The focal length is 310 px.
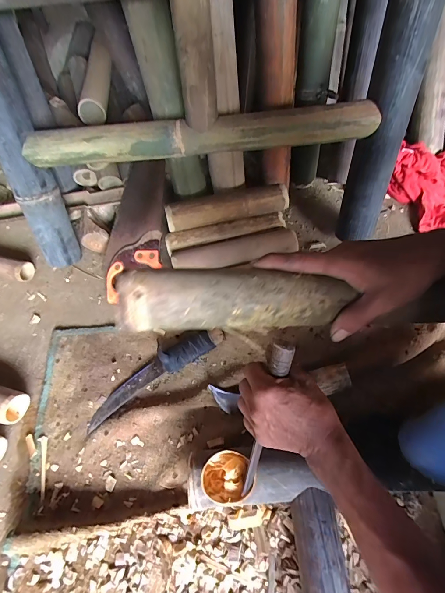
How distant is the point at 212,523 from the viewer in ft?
1.603

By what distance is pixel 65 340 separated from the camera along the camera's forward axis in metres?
0.627

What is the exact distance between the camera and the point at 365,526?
0.285 metres

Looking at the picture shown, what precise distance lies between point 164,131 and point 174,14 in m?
0.149

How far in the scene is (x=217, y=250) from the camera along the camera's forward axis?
637 millimetres

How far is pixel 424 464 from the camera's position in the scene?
0.986ft

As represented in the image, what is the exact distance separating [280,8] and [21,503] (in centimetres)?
89.4

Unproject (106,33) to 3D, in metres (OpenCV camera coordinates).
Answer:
(-0.271, -0.615, 0.731)

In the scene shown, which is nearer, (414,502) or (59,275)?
(414,502)

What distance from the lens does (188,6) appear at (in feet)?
1.396

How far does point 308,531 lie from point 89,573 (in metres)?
0.333

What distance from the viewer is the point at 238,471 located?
1.574 ft

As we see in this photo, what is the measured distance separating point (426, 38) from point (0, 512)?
38.61 inches

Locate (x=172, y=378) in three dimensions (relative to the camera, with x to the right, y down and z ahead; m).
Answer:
(-0.094, 0.155, 0.589)

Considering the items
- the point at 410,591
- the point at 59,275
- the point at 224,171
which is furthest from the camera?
the point at 59,275

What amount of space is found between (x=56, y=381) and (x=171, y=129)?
0.502 m

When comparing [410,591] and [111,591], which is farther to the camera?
[111,591]

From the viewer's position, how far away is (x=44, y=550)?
0.480 metres

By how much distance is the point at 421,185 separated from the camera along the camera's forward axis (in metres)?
0.704

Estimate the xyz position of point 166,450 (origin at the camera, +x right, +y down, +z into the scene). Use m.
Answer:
(-0.096, 0.264, 0.535)

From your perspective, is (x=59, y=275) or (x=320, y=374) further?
(x=59, y=275)

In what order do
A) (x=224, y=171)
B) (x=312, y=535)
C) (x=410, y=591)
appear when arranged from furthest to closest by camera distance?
(x=224, y=171) → (x=312, y=535) → (x=410, y=591)

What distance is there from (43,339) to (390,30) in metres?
0.788
